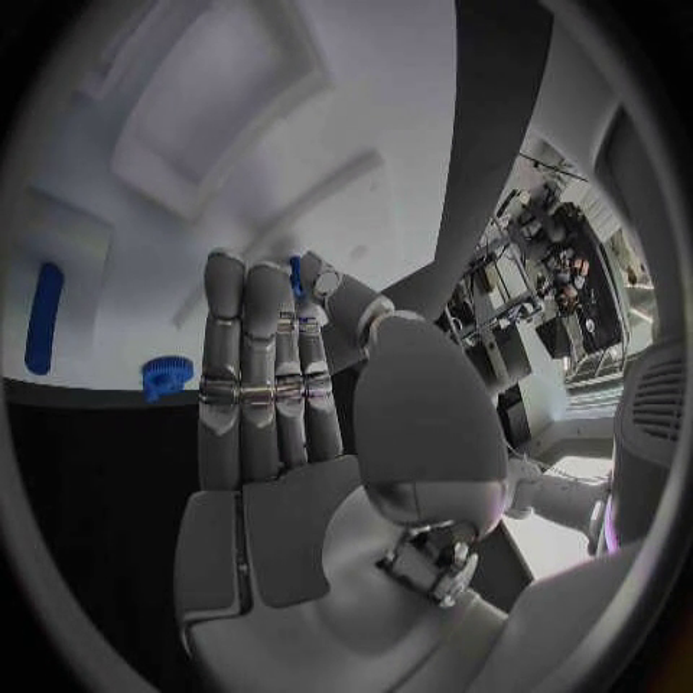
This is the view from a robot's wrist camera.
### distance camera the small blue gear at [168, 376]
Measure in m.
0.160 m.

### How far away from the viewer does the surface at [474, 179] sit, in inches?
4.6 in.

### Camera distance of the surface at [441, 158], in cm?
9.3 cm.

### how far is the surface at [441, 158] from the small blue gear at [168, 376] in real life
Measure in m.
0.287 m.

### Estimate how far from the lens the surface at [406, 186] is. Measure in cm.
10.9 cm.

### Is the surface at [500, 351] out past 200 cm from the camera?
No.

